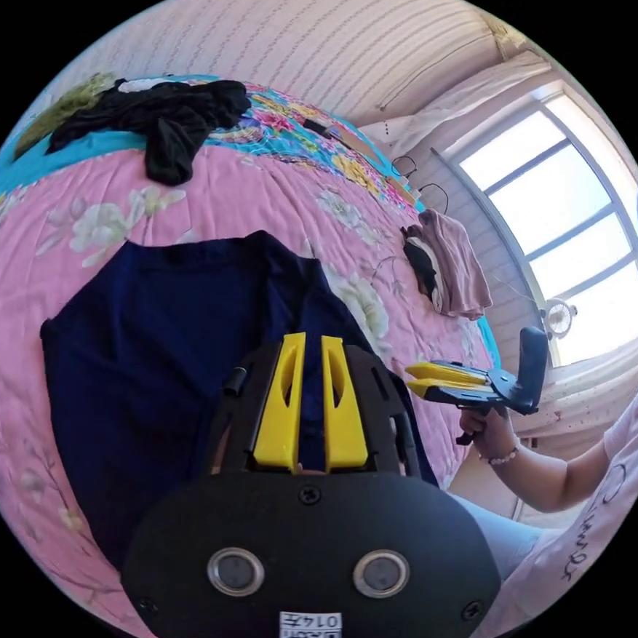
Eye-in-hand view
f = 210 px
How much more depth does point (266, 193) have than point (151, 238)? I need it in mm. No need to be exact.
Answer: 140
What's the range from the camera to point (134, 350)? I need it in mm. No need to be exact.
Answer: 148
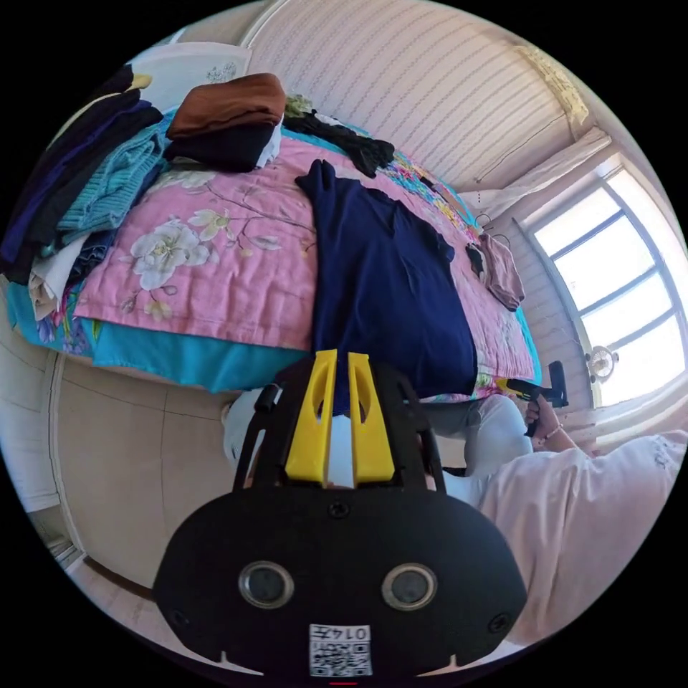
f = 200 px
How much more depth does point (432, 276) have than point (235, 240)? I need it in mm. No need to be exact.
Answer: 246
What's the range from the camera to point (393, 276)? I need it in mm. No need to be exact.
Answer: 421
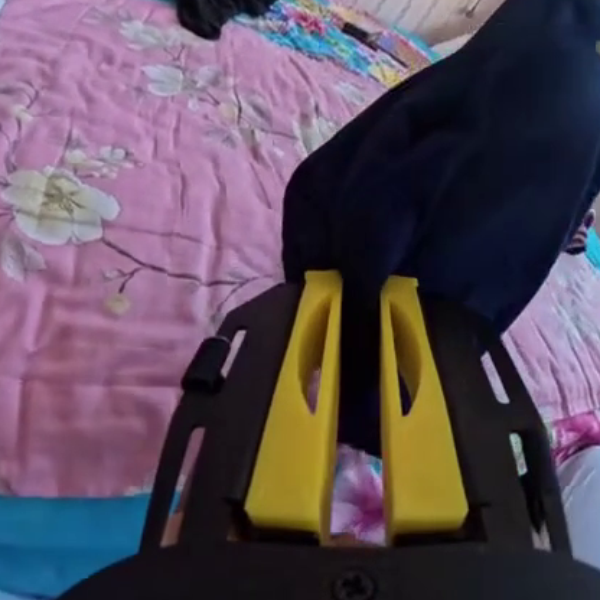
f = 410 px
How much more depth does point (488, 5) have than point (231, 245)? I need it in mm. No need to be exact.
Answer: 1388
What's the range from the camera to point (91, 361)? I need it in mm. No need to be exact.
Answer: 270
